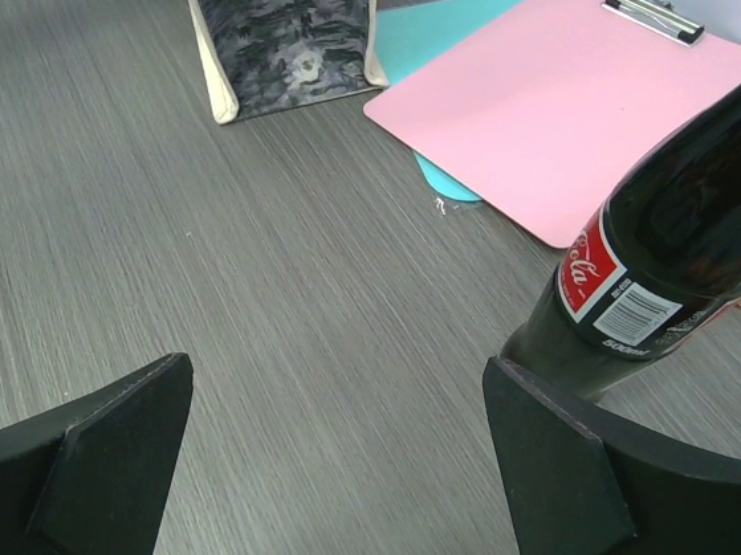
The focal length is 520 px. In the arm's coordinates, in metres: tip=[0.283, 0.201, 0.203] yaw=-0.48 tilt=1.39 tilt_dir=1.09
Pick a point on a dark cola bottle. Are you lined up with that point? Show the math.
Dark cola bottle: pixel (671, 249)
Spot straight below the gripper: (337, 490)
Offset right in the image ~ 0.112 m
Offset up in the image ~ 0.044 m
Image right, in the arm's axes = (cos(yaw), sin(yaw)) = (cos(-0.48), sin(-0.48)) = (0.887, -0.462)
Image up, in the arm's axes = (-sin(yaw), cos(yaw)) = (0.462, 0.887)
Move = offset right * image right + offset up * image up = 0.112 * (0.887, -0.462) + 0.044 * (0.462, 0.887) = (0.120, -0.013) m
Target = tip + move = (0.283, 0.201) + (0.120, -0.013) = (0.403, 0.188) m
Length of the move = sqrt(0.120**2 + (-0.013)**2) = 0.121 m
Lined up (within 0.02 m)? 0.121 >= 0.02, so no
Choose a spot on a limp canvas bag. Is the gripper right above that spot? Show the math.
Limp canvas bag: pixel (280, 50)
Spot straight below the gripper: (337, 490)
Offset right in the image ~ -0.051 m
Offset up in the image ~ 0.348 m
Image right, in the arm's axes = (cos(yaw), sin(yaw)) = (cos(-0.48), sin(-0.48)) = (0.887, -0.462)
Image up, in the arm's axes = (-sin(yaw), cos(yaw)) = (0.462, 0.887)
Move = offset right * image right + offset up * image up = -0.051 * (0.887, -0.462) + 0.348 * (0.462, 0.887) = (0.116, 0.332) m
Target = tip + move = (0.283, 0.201) + (0.116, 0.332) = (0.399, 0.533) m
Length of the move = sqrt(0.116**2 + 0.332**2) = 0.352 m
Lined up (within 0.02 m)? 0.352 >= 0.02, so no
